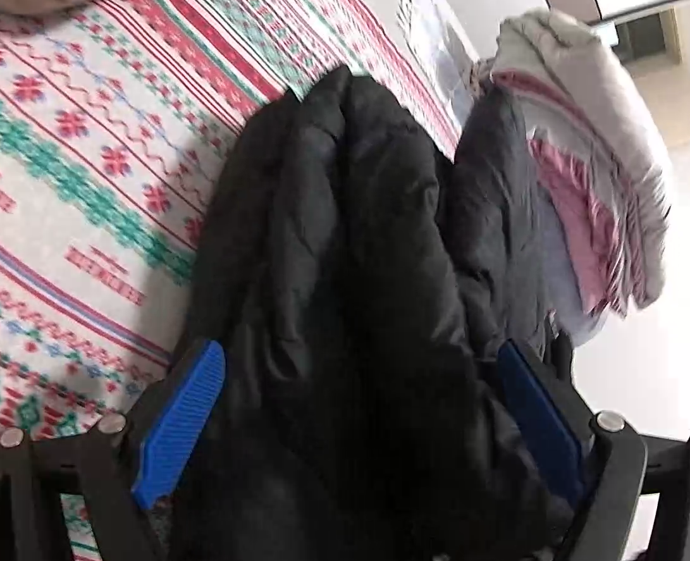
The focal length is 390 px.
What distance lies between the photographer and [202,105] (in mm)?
210

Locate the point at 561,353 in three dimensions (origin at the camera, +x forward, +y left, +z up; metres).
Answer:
(0.578, -0.364, -0.130)

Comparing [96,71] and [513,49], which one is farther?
[513,49]

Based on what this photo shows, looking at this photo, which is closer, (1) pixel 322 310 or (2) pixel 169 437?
(2) pixel 169 437

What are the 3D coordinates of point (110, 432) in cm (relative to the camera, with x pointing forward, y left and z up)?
(6.8, 5.0, -3.4)

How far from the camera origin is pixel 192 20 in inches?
8.20

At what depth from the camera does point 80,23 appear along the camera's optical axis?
0.466ft

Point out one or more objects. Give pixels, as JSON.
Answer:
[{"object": "patterned bedspread", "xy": [27, 159]}, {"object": "black puffer jacket", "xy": [350, 247]}]

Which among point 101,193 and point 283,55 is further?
point 283,55

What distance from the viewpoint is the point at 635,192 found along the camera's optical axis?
26.82 inches

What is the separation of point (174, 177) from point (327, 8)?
30.2cm

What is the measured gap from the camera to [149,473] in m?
0.065

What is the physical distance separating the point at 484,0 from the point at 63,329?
220.6 cm

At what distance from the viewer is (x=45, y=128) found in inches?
5.19

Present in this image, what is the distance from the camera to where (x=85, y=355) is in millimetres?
138

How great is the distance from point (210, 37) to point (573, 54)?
0.666 meters

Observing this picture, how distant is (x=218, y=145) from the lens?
215 millimetres

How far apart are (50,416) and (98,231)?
86 mm
